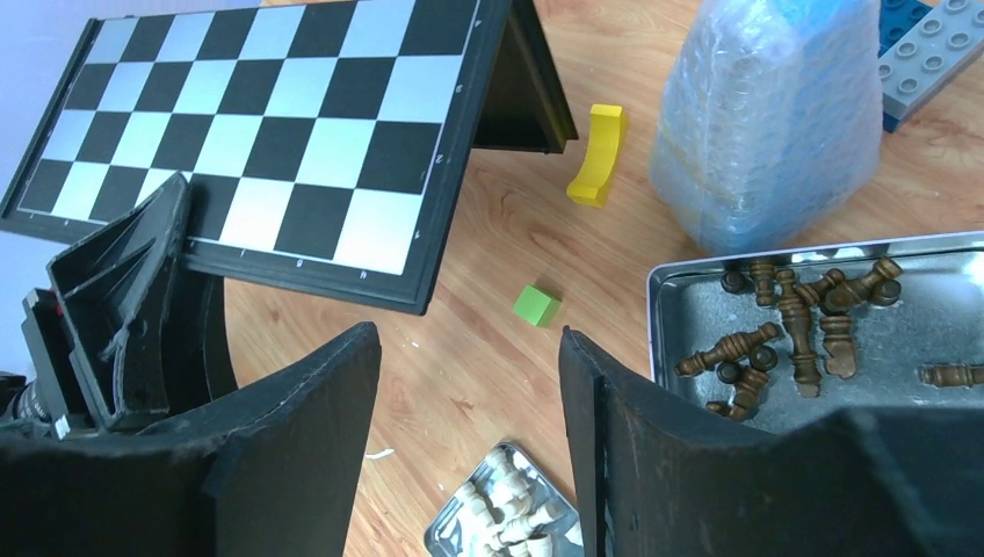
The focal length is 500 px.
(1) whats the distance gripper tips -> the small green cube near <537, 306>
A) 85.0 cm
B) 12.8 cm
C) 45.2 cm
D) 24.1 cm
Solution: D)
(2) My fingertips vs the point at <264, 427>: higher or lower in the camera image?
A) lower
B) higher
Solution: B)
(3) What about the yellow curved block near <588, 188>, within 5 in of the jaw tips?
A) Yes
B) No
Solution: B)
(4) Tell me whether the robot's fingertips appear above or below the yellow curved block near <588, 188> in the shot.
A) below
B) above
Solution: A)
